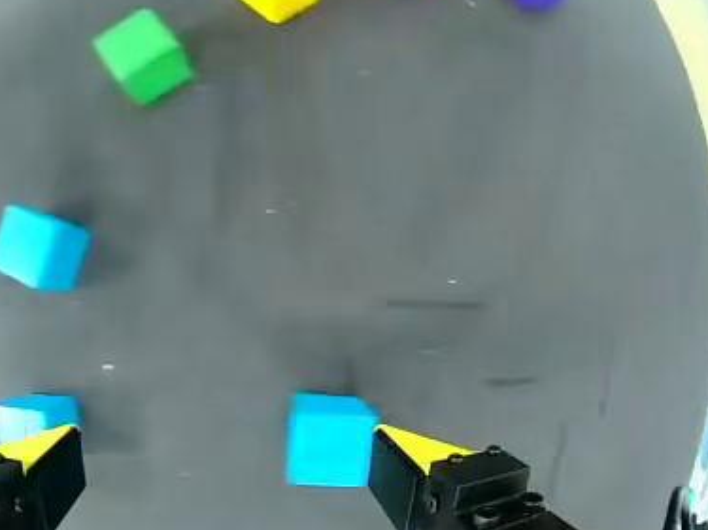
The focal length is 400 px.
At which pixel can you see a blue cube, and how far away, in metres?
[333,438], 0.134 metres

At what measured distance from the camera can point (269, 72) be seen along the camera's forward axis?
0.168m

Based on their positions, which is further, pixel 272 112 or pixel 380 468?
pixel 272 112

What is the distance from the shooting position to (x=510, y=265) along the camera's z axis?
0.180 metres

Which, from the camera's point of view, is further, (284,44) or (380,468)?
(284,44)

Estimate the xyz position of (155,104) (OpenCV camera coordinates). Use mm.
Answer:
(-87, -78, 159)

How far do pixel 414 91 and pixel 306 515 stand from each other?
204 millimetres

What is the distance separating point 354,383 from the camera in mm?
165

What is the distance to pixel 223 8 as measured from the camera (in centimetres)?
16.7

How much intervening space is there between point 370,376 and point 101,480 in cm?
13.9

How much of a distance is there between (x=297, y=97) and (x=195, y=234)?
7.8 cm

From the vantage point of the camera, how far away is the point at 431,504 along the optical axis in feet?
0.229

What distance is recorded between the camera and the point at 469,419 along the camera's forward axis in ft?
0.567

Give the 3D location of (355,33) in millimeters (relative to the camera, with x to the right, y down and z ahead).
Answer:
(8, -115, 176)

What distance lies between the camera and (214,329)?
0.157m

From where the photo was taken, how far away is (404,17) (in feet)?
0.595

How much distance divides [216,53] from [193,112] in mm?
34
